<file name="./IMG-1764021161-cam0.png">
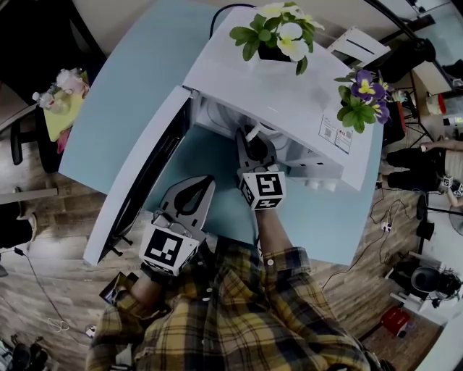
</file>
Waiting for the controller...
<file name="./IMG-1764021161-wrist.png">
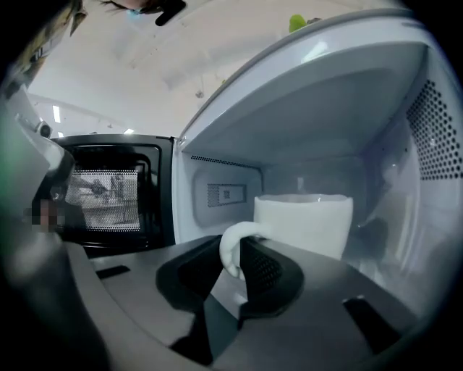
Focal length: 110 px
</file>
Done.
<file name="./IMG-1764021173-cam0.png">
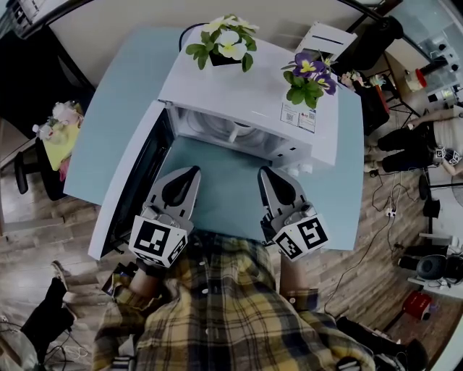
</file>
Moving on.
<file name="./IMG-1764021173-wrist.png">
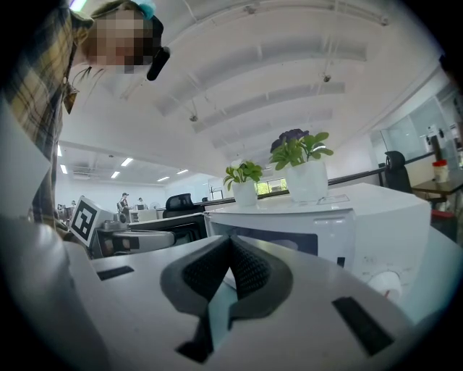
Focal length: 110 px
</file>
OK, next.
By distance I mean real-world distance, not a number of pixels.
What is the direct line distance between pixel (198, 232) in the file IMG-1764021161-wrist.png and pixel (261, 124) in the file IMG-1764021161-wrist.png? roughly 8.6 inches
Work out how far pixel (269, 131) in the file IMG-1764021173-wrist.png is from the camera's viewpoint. roughly 160.6 inches
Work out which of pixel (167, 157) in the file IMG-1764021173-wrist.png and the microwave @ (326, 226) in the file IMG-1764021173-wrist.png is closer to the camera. the microwave @ (326, 226) in the file IMG-1764021173-wrist.png
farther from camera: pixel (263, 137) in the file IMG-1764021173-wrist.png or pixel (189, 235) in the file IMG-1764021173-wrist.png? pixel (263, 137) in the file IMG-1764021173-wrist.png
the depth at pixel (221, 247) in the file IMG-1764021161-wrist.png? roughly 3.7 inches
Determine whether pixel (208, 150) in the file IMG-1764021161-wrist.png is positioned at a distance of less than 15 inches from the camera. yes
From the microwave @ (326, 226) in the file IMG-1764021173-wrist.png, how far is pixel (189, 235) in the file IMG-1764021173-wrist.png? roughly 12.7 inches
